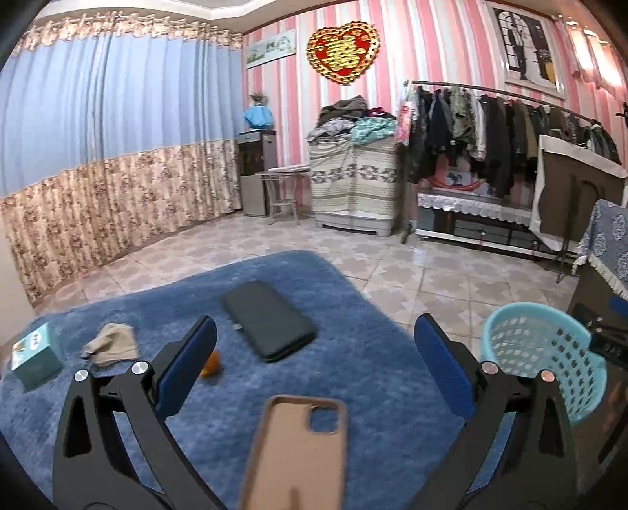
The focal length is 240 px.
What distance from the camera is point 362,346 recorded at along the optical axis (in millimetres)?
269

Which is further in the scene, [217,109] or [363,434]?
[217,109]

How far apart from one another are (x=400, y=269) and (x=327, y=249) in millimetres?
587

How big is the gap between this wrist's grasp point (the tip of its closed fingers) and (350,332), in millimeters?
182

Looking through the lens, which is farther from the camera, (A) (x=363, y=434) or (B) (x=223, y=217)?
(B) (x=223, y=217)

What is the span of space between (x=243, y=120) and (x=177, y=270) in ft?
7.213

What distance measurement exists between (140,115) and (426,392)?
8.968 feet

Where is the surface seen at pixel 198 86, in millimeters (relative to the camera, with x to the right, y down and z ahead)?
(-1320, -1861, 2068)

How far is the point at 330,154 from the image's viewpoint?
6.485 ft

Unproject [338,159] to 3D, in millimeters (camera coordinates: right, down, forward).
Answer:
(205, -770, 1955)

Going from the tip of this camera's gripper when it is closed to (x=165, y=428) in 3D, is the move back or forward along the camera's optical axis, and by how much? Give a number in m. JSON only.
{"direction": "back", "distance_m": 0.089}

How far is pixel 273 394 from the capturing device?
212 millimetres

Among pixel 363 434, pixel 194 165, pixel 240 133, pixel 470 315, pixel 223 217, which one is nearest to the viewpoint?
pixel 363 434

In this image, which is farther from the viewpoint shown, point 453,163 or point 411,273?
point 453,163

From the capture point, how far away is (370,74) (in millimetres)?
1924

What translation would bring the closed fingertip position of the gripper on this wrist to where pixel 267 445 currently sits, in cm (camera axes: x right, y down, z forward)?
(-4.0, 13.6, 2.8)

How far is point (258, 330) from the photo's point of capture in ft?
0.947

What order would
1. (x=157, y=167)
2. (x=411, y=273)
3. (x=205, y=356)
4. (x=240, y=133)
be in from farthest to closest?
(x=240, y=133), (x=157, y=167), (x=411, y=273), (x=205, y=356)

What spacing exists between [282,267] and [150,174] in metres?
2.330

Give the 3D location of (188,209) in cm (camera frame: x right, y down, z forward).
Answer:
(-141.7, -45.8, 245.5)

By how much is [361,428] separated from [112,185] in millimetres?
2503

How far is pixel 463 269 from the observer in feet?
4.666

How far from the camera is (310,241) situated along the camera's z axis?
6.613 ft

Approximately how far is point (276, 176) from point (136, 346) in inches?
99.24

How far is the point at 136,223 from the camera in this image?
1930 millimetres

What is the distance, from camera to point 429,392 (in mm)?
198

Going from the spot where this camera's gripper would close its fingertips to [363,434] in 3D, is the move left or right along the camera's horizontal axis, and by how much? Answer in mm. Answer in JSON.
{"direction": "right", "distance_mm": 44}
